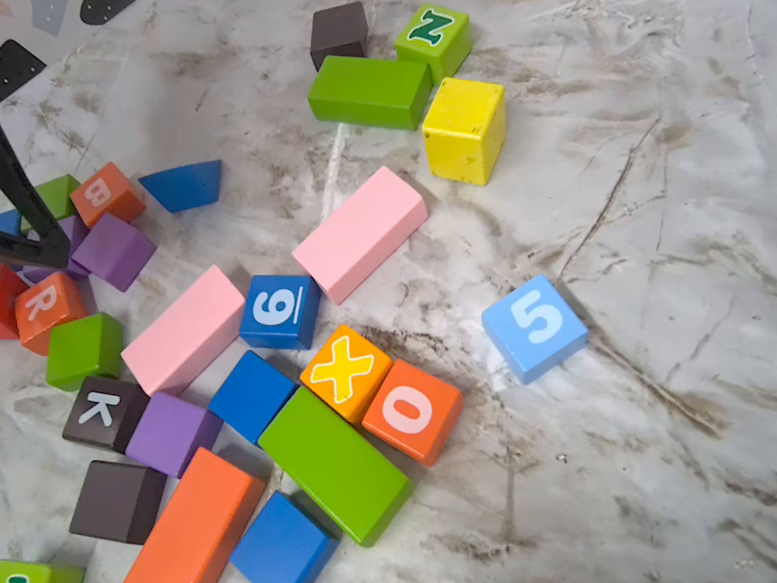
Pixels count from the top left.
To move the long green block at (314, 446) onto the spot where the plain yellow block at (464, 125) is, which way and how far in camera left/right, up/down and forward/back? Right: 6.2 cm; up: 12.6 cm; forward: 2.0 cm.
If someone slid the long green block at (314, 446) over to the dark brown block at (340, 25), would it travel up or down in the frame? Up.
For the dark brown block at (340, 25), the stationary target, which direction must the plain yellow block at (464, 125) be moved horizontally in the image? Left.
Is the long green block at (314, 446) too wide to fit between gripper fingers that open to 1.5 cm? Yes.
